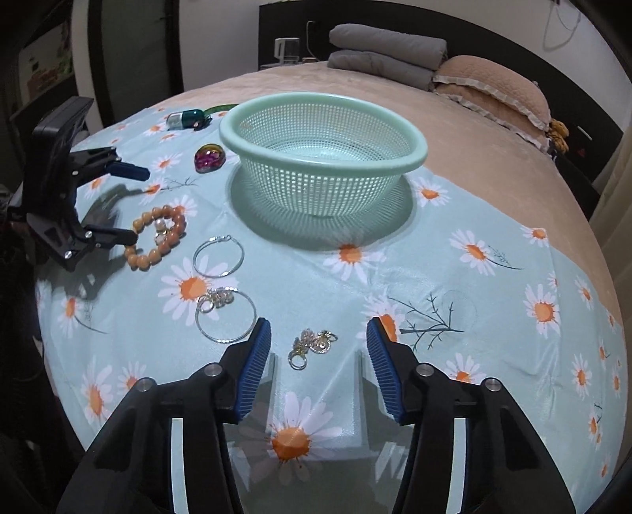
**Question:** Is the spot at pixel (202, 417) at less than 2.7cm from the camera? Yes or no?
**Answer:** no

